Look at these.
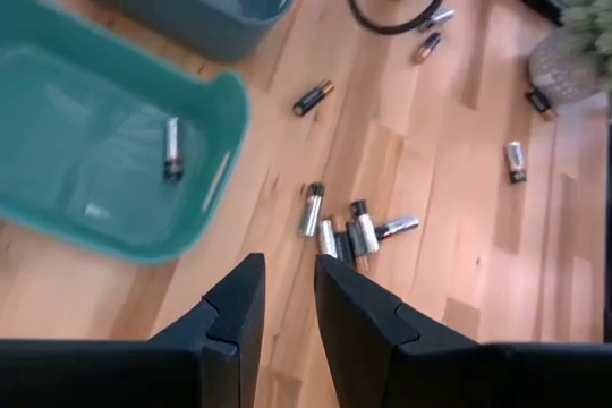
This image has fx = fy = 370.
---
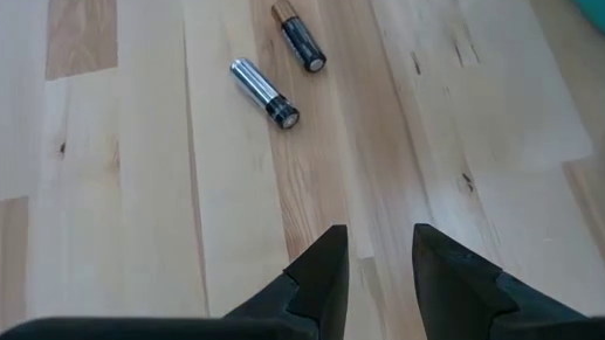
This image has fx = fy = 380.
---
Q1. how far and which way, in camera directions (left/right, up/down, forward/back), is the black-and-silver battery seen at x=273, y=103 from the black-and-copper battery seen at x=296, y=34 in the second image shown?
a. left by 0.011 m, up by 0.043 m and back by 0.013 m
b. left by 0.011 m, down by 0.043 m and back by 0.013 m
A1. b.

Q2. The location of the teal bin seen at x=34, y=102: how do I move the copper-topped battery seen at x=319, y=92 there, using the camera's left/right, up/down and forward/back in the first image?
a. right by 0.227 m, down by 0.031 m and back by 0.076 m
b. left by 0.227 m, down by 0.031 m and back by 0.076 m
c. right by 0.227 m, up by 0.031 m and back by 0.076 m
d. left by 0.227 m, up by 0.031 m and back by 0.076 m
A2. b.

